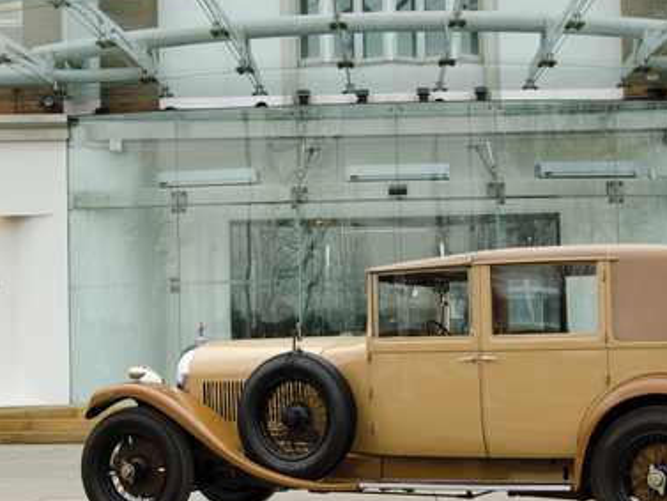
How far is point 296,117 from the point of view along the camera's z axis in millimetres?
17151

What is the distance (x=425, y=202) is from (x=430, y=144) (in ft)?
3.15

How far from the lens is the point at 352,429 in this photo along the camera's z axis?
715cm

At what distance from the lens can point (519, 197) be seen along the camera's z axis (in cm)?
1687

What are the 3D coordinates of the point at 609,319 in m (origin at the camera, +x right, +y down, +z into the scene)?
(1.74, 0.44, 6.62)

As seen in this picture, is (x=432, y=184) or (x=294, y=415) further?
(x=432, y=184)

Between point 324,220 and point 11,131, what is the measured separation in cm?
524

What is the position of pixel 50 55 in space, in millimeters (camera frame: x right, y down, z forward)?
(-4317, -2977, 16402)

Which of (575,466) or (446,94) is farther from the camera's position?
(446,94)

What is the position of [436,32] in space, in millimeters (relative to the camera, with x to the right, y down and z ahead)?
(1561, -3309, 15998)

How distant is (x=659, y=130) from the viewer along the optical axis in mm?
16820

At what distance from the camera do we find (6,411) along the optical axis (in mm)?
16716

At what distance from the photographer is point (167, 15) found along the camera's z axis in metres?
15.6

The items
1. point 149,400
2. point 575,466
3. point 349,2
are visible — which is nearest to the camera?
point 575,466

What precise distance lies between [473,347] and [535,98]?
1067 centimetres

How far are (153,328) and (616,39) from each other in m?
8.61

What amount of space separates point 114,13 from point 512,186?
262 inches

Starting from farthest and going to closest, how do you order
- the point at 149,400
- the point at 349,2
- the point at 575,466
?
the point at 349,2
the point at 149,400
the point at 575,466

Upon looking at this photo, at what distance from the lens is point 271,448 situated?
737cm

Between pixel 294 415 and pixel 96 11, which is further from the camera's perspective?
pixel 96 11

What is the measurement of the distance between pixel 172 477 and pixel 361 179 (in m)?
10.1

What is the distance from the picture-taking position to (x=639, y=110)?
55.3 ft

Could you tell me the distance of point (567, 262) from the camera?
680cm
